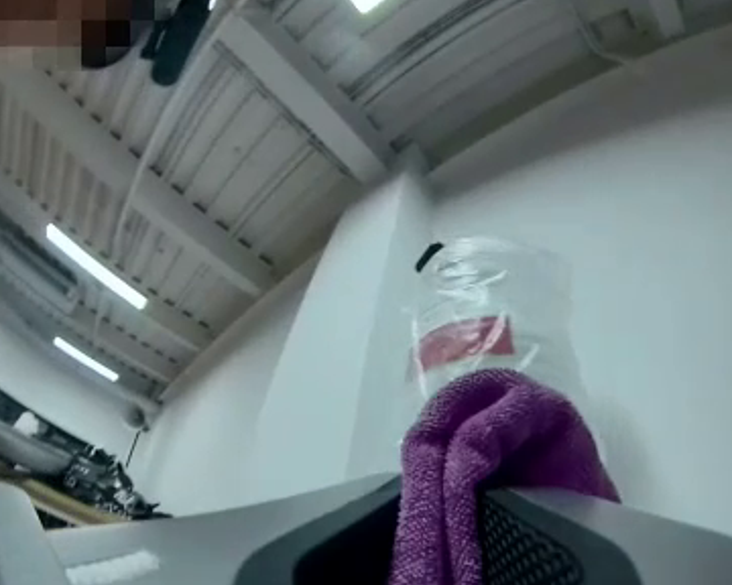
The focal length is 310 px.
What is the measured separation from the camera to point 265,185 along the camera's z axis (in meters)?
2.533

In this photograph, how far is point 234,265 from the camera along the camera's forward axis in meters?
2.868

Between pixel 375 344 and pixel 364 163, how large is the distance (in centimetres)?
140.7

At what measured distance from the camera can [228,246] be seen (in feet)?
9.479

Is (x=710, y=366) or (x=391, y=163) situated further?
(x=391, y=163)

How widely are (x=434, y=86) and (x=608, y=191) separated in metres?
1.467

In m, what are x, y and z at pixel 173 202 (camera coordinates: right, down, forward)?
(-1.720, -0.804, 2.625)

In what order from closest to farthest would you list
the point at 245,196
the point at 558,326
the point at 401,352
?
the point at 558,326, the point at 401,352, the point at 245,196

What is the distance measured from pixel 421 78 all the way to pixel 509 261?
1.931 meters

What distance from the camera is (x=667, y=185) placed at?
1.969ft

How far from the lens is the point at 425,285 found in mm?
441

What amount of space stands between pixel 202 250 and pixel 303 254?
0.907 meters

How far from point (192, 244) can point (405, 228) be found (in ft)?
7.347

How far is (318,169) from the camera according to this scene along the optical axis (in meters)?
2.359

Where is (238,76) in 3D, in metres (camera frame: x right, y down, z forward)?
(-0.942, -1.487, 1.943)

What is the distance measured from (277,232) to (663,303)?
282.5 cm

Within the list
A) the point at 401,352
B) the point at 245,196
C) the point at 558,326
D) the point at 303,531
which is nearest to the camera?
the point at 303,531

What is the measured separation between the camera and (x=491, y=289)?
1.134 ft

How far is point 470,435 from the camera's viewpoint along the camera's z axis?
85mm

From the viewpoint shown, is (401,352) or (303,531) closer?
(303,531)

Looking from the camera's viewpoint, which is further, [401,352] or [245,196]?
[245,196]

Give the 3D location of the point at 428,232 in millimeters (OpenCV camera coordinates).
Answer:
(279, -283, 1399)

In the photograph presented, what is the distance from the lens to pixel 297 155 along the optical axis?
2.308 meters
